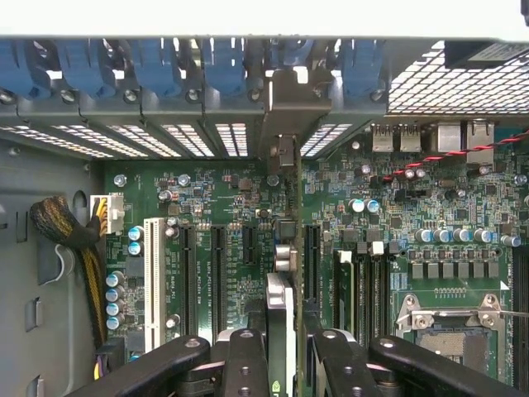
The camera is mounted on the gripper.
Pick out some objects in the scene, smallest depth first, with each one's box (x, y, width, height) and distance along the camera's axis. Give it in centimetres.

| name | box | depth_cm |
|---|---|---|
| blue plastic clip | [55, 39, 61, 60] | 9.1 |
| blue plastic clip | [128, 38, 54, 60] | 9.2 |
| blue plastic clip | [0, 40, 51, 60] | 9.2 |
| blue plastic clip | [202, 38, 43, 58] | 9.4 |
| blue plastic clip | [338, 39, 45, 59] | 9.4 |
| black power cable bundle | [30, 196, 77, 153] | 14.3 |
| white PCI slot | [144, 218, 22, 135] | 20.0 |
| silver cylindrical capacitor | [105, 285, 20, 17] | 20.4 |
| silver cylindrical capacitor | [106, 299, 18, 17] | 20.4 |
| silver cylindrical capacitor | [106, 313, 19, 17] | 20.4 |
| silver cylindrical capacitor | [106, 270, 19, 17] | 20.4 |
| black PCIe slot | [179, 225, 19, 110] | 21.0 |
| black PCIe slot | [242, 226, 16, 39] | 21.0 |
| black PCIe slot | [303, 225, 18, 77] | 21.1 |
| black PCIe slot | [211, 226, 16, 116] | 21.1 |
| silver cylindrical capacitor | [453, 228, 17, 14] | 21.4 |
| silver cylindrical capacitor | [433, 229, 17, 14] | 21.5 |
| silver cylindrical capacitor | [415, 229, 16, 14] | 21.5 |
| silver cylindrical capacitor | [474, 228, 18, 15] | 21.6 |
| silver cylindrical capacitor | [501, 235, 21, 12] | 21.8 |

